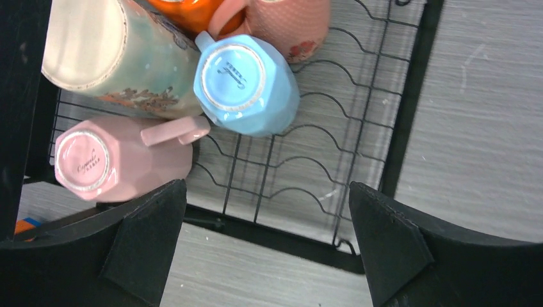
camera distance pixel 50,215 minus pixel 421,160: 7.5 cm
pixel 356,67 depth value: 31.0 cm
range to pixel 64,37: 17.9 cm
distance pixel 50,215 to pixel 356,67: 44.9 cm
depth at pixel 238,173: 32.7 cm
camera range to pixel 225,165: 32.8 cm
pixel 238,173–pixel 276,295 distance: 15.8 cm
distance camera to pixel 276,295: 33.8 cm
